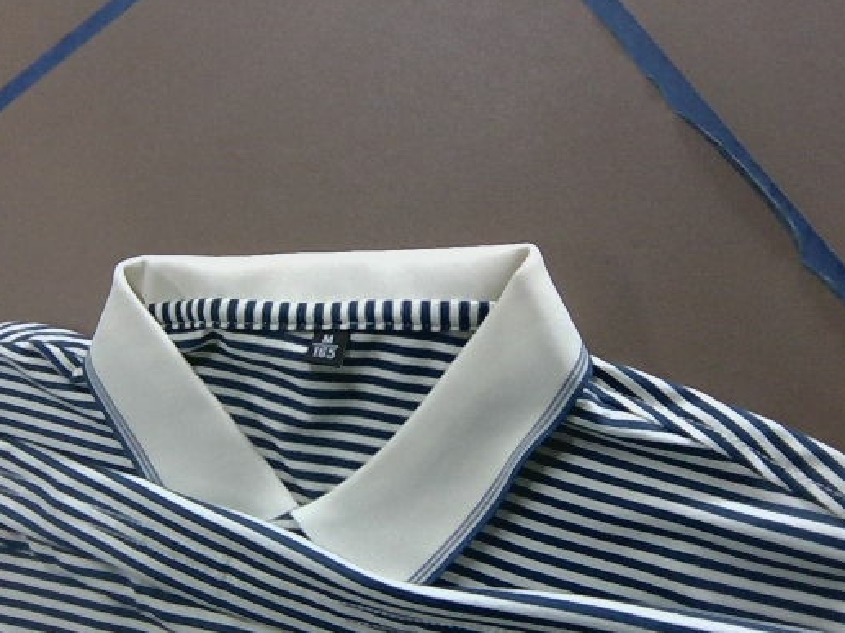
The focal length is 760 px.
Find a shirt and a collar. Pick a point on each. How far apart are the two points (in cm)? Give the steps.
Shirt: at (316, 465), depth ≈ 26.2 cm
Collar: at (417, 501), depth ≈ 24.2 cm
Offset across the image ≈ 3.5 cm
Depth offset = 26.2 − 24.2 = 2.0 cm
Total distance = √(offset across the image² + depth offset²) = √(3.5² + 2.0²) = 4.0 cm
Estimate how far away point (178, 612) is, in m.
0.257
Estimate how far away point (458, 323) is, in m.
0.252
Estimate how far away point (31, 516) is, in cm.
27.4
